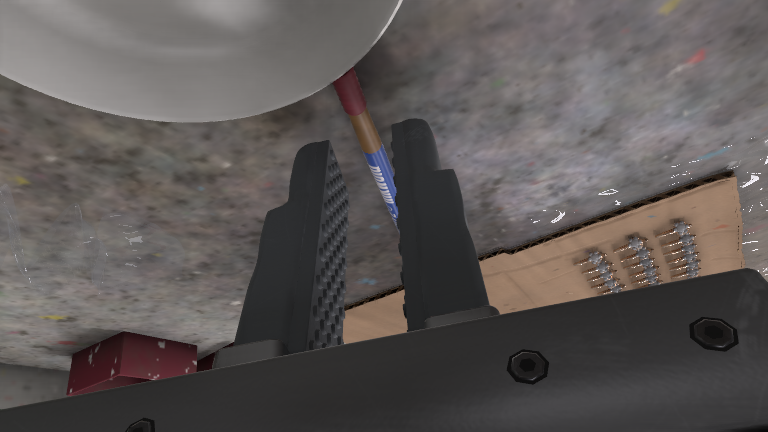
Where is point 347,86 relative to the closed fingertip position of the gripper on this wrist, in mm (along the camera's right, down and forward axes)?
(-5, -18, -14)

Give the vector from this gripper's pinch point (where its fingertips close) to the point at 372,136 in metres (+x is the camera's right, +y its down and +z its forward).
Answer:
(0.001, -0.008, 0.007)

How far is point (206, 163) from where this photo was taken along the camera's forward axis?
0.171 metres

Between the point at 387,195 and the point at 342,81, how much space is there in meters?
0.061

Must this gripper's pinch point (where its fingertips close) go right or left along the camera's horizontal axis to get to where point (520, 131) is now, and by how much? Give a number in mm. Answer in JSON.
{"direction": "right", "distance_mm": 51}

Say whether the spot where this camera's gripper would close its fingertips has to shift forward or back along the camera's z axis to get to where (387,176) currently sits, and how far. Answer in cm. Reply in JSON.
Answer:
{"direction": "forward", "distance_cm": 2.6}

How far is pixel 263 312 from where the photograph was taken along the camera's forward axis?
98 mm

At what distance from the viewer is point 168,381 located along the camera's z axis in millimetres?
74

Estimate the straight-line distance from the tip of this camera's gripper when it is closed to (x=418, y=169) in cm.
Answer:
3.3

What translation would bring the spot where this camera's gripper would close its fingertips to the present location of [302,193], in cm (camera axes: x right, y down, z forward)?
(-1.6, 1.1, -2.5)

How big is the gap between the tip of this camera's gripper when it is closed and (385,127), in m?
0.018

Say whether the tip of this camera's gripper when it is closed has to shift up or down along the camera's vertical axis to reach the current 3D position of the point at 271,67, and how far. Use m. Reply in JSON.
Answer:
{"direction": "up", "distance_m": 0.017}

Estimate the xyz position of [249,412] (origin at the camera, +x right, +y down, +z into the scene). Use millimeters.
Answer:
(-17, 25, 66)

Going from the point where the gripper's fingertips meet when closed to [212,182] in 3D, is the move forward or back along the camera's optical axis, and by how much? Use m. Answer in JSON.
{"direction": "forward", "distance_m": 0.026}

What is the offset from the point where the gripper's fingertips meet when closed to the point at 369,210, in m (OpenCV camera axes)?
(-0.001, 0.014, 0.057)

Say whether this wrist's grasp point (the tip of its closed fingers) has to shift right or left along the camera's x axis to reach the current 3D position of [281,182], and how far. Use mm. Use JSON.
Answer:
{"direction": "left", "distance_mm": 32}

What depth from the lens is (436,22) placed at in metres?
0.133

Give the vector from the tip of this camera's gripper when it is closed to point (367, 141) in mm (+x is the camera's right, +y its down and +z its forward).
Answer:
(-1, -6, 8)
